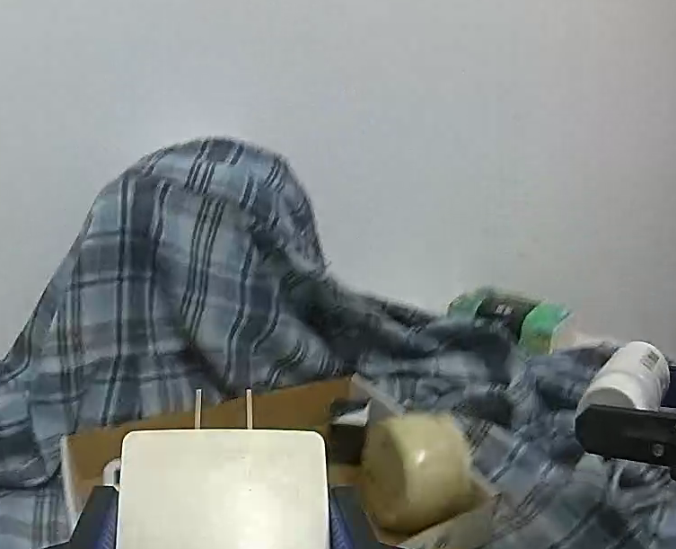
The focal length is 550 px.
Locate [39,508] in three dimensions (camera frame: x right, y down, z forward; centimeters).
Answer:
(-19.2, 15.0, 29.8)

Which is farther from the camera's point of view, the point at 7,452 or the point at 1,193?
the point at 1,193

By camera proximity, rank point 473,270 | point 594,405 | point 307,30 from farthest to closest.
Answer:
point 473,270
point 307,30
point 594,405

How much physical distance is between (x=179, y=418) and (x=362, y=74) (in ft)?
1.332

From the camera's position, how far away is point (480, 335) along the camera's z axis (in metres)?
0.479

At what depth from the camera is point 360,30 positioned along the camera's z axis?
22.22 inches

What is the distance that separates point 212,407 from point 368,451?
0.124 meters

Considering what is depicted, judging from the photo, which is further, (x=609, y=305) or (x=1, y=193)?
(x=609, y=305)

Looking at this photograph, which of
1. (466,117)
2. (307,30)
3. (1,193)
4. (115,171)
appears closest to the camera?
(1,193)

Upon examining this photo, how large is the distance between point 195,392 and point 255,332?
0.207ft

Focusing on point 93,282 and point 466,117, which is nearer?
point 93,282

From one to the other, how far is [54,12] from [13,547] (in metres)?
0.436

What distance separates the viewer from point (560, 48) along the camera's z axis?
0.724m

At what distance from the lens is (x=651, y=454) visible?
0.553 ft

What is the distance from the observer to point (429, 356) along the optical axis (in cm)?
48.5

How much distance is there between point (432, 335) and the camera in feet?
1.638

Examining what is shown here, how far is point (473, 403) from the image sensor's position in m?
0.445

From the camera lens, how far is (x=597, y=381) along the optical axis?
7.89 inches

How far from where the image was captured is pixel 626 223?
0.898 m

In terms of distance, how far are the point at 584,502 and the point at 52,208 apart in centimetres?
49.0

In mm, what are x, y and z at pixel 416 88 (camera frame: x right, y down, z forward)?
(97, -216, 616)

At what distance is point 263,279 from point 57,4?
1.025 feet

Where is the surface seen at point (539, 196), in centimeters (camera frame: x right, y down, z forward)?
(29.2, -11.8, 75.9)
